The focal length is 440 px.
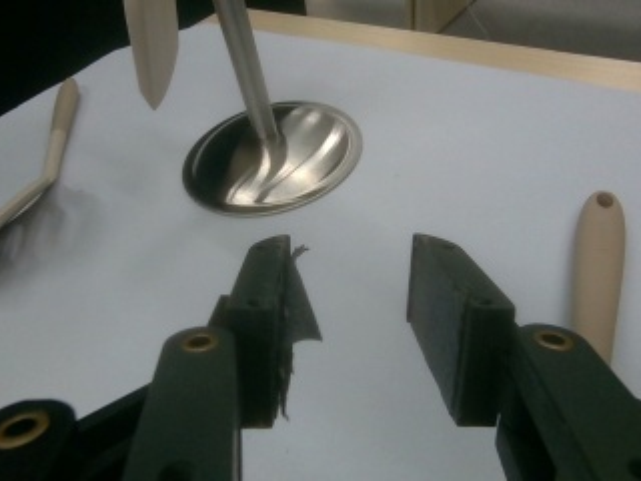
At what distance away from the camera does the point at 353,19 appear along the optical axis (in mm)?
1969

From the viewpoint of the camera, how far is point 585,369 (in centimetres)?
6.3

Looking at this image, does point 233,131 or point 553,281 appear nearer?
point 553,281

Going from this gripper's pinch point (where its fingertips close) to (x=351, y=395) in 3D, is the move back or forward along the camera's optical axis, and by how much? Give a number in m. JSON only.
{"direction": "forward", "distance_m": 0.101}

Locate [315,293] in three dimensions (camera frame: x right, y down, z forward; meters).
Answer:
(-0.003, 0.031, 0.256)

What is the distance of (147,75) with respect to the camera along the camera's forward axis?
0.28 metres

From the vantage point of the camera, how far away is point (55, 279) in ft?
0.96

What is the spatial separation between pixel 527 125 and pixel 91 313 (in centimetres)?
33.5

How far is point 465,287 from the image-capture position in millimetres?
79

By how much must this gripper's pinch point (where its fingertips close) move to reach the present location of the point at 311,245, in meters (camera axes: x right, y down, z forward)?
(-0.012, -0.005, 0.169)

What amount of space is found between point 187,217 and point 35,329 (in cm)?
12.0

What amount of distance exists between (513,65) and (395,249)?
0.27 metres

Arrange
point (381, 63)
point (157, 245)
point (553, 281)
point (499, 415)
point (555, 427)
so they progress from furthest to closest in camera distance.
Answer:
point (381, 63), point (157, 245), point (553, 281), point (499, 415), point (555, 427)

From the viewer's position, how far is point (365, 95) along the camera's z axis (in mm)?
391

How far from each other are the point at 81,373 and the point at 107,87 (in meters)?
0.36

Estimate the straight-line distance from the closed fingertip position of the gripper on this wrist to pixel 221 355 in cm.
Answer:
5.1

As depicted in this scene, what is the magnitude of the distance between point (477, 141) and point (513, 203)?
0.225 feet

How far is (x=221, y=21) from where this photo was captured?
27.6cm

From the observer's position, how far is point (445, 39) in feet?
1.56

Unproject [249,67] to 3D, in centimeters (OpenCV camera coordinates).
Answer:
(-4.9, -11.9, 29.6)

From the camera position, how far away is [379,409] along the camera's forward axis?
0.21 m

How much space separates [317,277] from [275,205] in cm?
7.1

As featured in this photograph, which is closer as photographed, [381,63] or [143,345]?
[143,345]

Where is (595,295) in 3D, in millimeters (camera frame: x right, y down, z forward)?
(134, 27, 213)

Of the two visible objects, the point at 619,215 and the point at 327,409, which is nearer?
the point at 327,409

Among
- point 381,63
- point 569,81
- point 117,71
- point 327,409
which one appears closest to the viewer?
point 327,409

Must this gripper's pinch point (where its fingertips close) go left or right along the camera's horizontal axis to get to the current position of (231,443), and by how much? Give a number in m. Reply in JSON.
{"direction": "left", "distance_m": 0.017}
